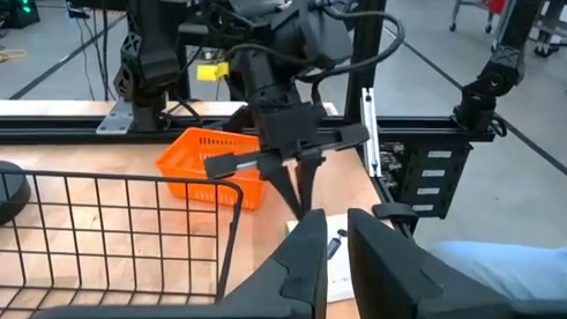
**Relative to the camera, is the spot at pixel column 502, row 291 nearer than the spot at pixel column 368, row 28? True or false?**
false

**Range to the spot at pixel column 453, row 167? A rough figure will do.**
72 centimetres

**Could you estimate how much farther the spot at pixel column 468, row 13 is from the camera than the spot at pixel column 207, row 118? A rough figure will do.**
477 centimetres

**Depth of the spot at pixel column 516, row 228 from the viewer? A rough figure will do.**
179 centimetres

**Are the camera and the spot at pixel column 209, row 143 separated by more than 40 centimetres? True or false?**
true

